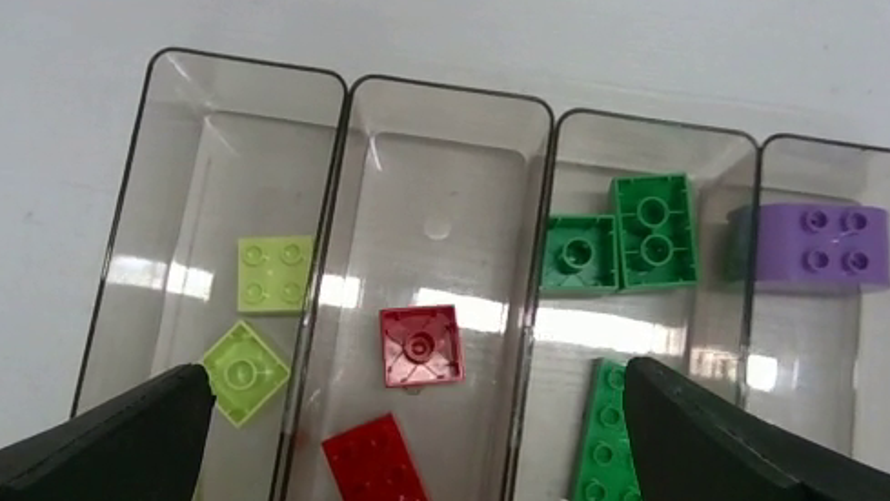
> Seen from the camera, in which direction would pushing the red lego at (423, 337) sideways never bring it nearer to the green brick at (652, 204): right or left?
left
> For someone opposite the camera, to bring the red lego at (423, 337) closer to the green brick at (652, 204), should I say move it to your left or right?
left
